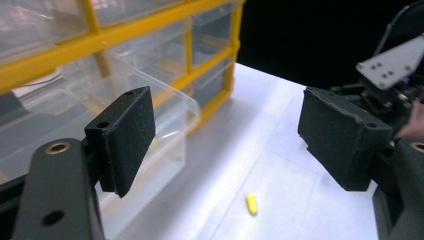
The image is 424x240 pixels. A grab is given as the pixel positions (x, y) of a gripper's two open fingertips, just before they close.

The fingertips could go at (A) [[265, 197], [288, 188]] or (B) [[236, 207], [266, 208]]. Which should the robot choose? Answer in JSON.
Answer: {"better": "B", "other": "misses"}

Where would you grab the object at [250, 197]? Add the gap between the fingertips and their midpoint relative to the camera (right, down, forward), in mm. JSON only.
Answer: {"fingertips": [[239, 206], [262, 205]], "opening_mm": 32, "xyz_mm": [54, 118, 298]}

